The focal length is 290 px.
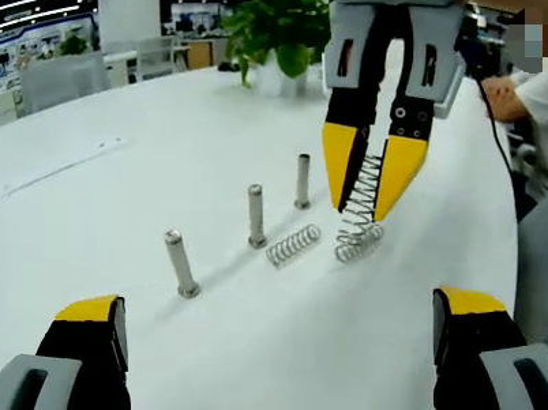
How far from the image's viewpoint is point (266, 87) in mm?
719

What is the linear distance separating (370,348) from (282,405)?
0.230ft

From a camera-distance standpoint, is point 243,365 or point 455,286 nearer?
point 243,365

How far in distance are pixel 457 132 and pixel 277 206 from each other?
18.25 inches

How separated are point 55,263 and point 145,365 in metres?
0.149

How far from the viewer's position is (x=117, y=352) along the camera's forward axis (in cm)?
7.8

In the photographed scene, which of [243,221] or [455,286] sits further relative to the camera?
[243,221]

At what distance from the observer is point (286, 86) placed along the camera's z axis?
70.3 centimetres

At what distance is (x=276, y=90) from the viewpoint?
0.712 meters

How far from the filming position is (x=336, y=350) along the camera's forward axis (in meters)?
0.175

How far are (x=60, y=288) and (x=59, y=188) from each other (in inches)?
7.91

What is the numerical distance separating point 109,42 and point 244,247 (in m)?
5.305

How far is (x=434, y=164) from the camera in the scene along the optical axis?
1.311 feet

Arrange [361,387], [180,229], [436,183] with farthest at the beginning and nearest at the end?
[436,183], [180,229], [361,387]

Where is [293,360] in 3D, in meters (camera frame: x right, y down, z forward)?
(0.013, 0.103, 0.171)

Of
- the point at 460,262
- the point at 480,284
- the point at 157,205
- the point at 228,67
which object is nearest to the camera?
the point at 480,284

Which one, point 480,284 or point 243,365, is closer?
point 243,365

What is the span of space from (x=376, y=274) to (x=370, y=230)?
4.8 cm

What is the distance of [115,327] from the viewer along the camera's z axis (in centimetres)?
8.3

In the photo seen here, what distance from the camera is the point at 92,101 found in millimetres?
750

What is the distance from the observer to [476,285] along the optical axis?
0.206 meters

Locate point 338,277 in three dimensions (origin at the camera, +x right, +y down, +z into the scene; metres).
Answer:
(0.053, 0.061, 0.232)

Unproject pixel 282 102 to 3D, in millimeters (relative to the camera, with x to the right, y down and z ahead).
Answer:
(21, -243, 663)
